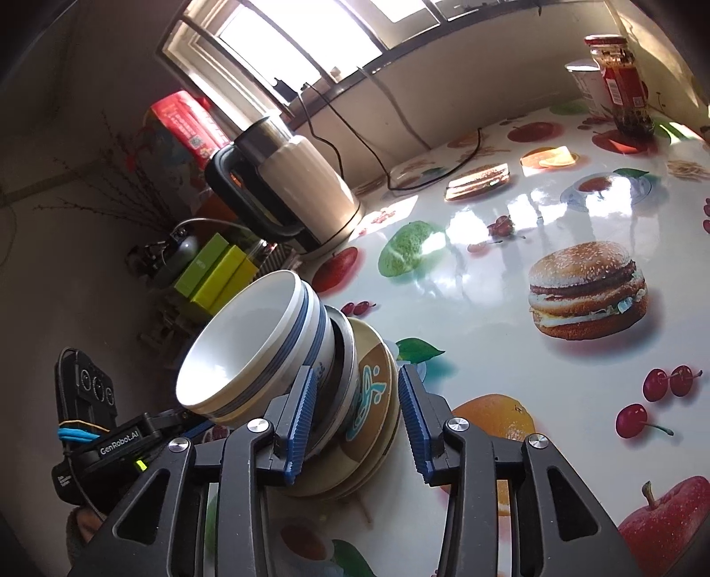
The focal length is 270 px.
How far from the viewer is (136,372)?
772mm

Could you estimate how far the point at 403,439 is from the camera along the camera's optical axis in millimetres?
162

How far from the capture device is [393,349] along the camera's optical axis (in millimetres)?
221

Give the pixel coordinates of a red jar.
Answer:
[621, 80]

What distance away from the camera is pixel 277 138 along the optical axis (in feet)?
1.14

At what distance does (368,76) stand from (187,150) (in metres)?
0.44

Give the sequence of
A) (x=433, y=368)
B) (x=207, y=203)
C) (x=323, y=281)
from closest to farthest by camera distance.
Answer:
(x=433, y=368) → (x=323, y=281) → (x=207, y=203)

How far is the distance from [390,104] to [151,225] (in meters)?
0.87

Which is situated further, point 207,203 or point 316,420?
point 207,203

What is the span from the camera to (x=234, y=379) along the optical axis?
0.370 feet

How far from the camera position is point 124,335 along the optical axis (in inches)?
29.97

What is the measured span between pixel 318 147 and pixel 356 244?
0.34 m

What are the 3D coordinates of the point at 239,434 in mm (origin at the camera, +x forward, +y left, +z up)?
(72, 35, -41)

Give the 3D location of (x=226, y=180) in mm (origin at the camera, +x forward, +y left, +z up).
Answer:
(301, 165, 156)

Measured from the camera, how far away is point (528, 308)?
162mm

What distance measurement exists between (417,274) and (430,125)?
1.334 ft

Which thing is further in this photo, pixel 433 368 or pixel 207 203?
pixel 207 203

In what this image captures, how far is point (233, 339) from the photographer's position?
18.6 cm

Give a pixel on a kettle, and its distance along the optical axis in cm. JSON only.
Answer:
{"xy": [289, 187], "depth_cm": 36.7}
